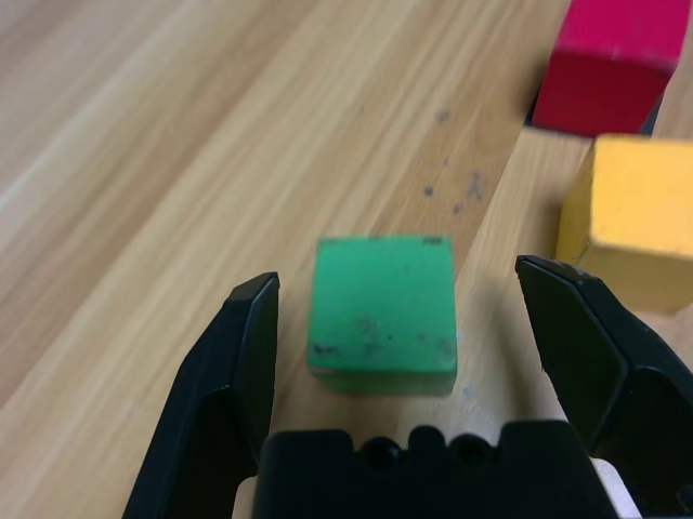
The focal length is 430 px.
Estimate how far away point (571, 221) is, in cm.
15.2
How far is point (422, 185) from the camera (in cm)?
18.9
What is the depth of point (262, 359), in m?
0.100
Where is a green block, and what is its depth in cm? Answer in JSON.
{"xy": [381, 315], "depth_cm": 12.2}
